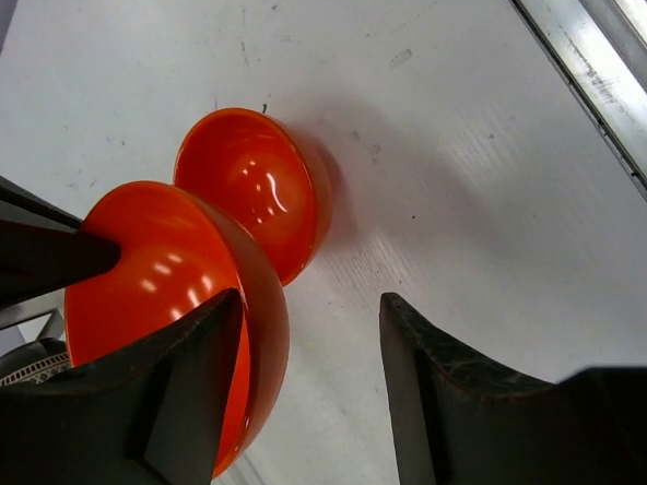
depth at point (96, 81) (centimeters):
38.9
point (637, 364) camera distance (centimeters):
21.6
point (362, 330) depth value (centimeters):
29.9
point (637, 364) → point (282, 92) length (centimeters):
26.1
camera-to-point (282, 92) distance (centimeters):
29.0
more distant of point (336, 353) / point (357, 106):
point (336, 353)
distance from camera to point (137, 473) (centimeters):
7.2
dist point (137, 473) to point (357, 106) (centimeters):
23.5
